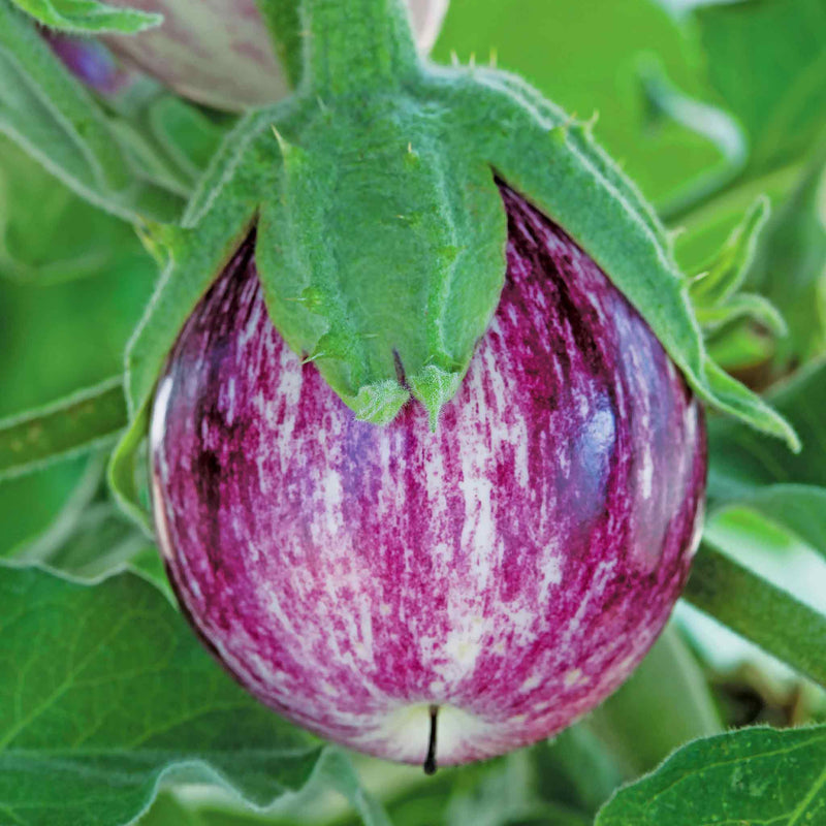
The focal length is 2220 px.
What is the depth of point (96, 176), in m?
0.410
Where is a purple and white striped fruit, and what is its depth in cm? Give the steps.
Pixel: (435, 516)
Opposite edges: (162, 549), (703, 475)
Apparent span = sqrt((703 - 162)^2 + (549 - 475)^2) = 546 px
Physical span ≈ 8.4 cm
Depth = focal length * physical span / apparent span = 2220 * 8.4 / 546 = 34.2 cm
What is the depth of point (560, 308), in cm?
34.2
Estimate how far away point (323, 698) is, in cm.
34.8
